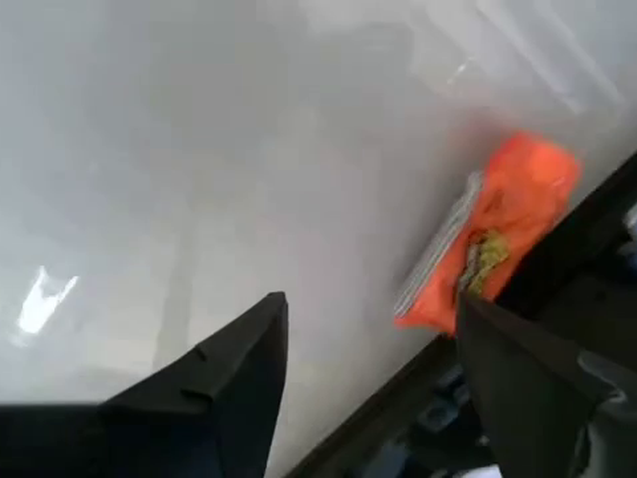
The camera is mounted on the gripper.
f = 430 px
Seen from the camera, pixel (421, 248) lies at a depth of 169 mm.
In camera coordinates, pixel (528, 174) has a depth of 142 mm.
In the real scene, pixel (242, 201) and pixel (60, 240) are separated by 61 mm, point to point.
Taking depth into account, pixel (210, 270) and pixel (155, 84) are 69 mm apart.
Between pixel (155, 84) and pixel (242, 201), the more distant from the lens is pixel (242, 201).
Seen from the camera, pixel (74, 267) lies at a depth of 153 mm.
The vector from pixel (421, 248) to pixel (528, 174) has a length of 48 mm.
